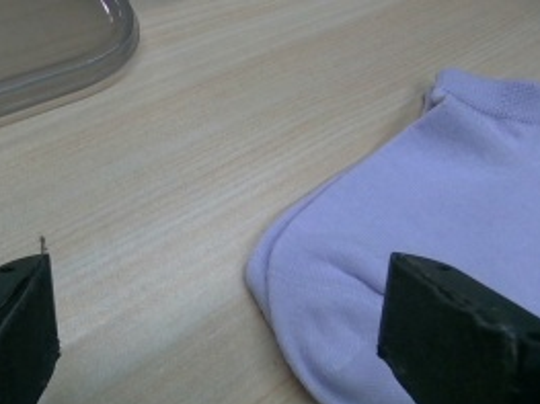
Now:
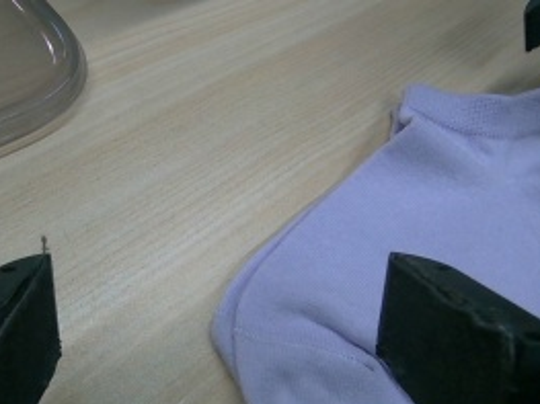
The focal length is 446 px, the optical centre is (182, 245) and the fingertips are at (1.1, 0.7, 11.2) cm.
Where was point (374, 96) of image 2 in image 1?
[408, 79]
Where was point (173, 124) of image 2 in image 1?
[217, 90]
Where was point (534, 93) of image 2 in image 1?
out of view
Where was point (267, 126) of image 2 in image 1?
[305, 98]
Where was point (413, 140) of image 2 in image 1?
[445, 117]
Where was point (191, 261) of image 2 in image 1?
[230, 211]
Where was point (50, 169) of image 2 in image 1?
[102, 120]
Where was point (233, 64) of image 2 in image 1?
[275, 41]
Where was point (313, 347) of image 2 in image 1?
[340, 291]
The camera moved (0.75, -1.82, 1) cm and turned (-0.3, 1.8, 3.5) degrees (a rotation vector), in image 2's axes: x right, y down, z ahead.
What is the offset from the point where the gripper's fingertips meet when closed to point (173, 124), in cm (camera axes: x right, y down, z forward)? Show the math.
In image 1: (217, 90)
Lens distortion: small
With the camera's turn undone = (217, 90) rotated by (0.3, -1.8, -3.5) degrees = (193, 86)
Disparity in y = 86 - 124 = -38 px
Pixels from centre = 86 - 245 = -159 px
Depth = (focal length * move down - pixels from centre * move ahead) / disparity = (446 * (-1.82) - (-159) * 1) / (-38) = (-811.72 - (-159)) / (-38) = -652.72 / (-38) = 17.2 cm
Right of the camera = (x - centre x) * depth / focal length = (173 - 182) * 17.2 / 446 = -0.3 cm
Down from the camera = (y - centre y) * depth / focal length = (124 - 245) * 17.2 / 446 = -4.7 cm
Offset = (right, down, depth) - fingertips = (-0.3, -4.7, 17.2) - (1.1, 0.7, 11.2) = (-1.4, -5.4, 6.0) cm
If I closed now, would that point be between the fingertips? no
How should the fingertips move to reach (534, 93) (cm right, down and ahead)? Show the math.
In image 1: out of view, so can't triangulate
Depth ≈ 18.8 cm
Right of the camera ≈ 15.0 cm
Down from the camera ≈ -6.5 cm
Offset = (right, down, depth) - fingertips = (15.0, -6.5, 18.8) - (1.1, 0.7, 11.2) = (13.9, -7.2, 7.6) cm
If I closed now, would that point be between the fingertips? no
